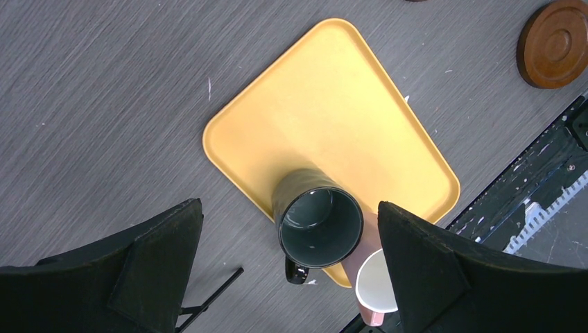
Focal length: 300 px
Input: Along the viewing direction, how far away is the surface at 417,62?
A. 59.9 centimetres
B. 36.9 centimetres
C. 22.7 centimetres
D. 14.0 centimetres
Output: B. 36.9 centimetres
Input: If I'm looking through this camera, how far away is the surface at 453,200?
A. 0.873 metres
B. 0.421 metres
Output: B. 0.421 metres
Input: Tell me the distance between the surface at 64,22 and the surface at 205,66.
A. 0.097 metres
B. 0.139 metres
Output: B. 0.139 metres
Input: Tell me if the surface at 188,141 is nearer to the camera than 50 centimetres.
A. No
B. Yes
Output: B. Yes
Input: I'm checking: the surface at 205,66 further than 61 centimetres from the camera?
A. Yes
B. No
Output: B. No
